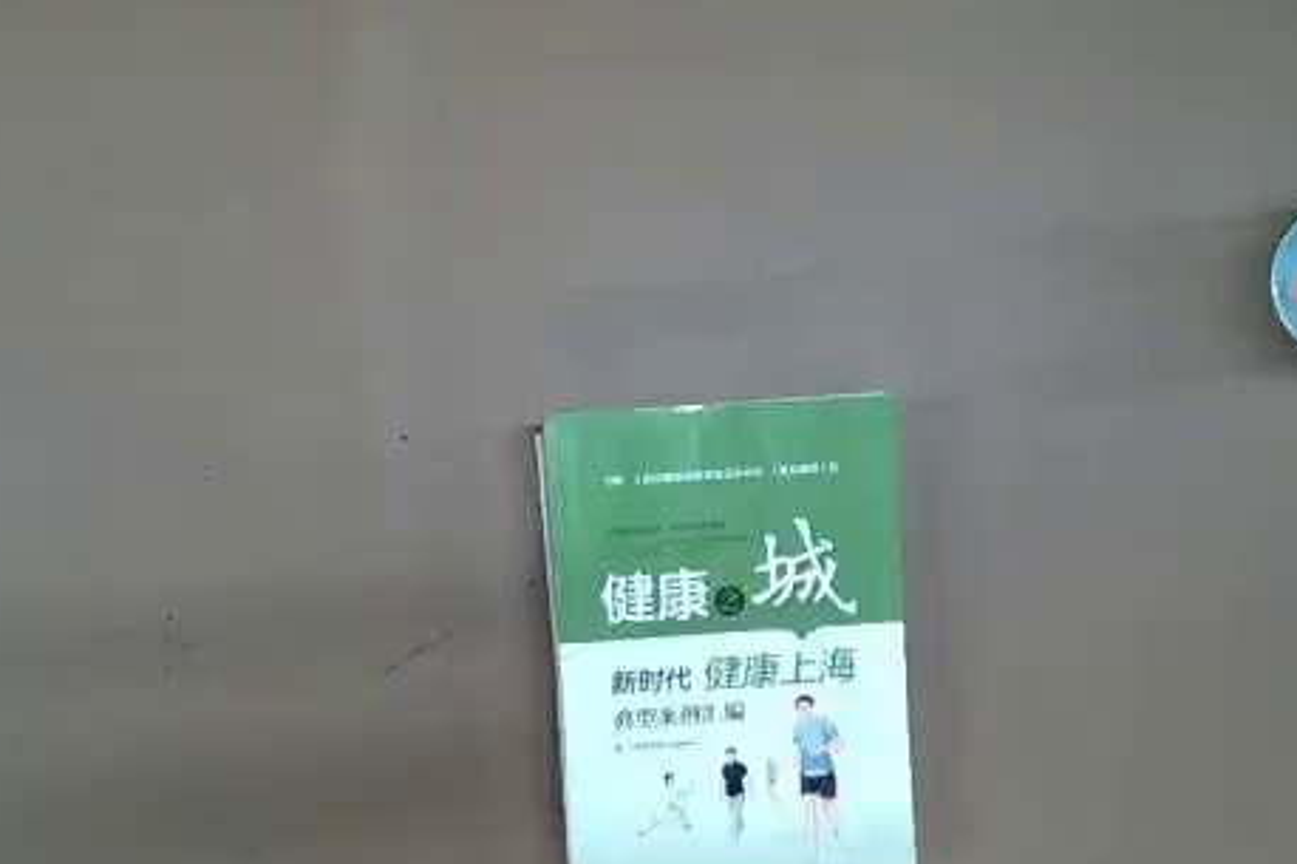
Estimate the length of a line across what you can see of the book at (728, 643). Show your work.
Physical size: about 17.2 cm
Endpoints: (557, 652), (902, 634)
Apparent size = sqrt((902 - 557)^2 + (652 - 634)^2) = 345 px
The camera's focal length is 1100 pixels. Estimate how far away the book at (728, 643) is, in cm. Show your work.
Depth = focal length * physical size / apparent size = 1100 * 17.2 / 345 = 54.8 cm
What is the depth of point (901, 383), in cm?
58.0
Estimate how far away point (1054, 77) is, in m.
0.574
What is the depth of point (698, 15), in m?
0.568
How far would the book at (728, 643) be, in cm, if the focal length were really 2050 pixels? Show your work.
Depth = focal length * physical size / apparent size = 2050 * 17.2 / 345 = 102.2 cm
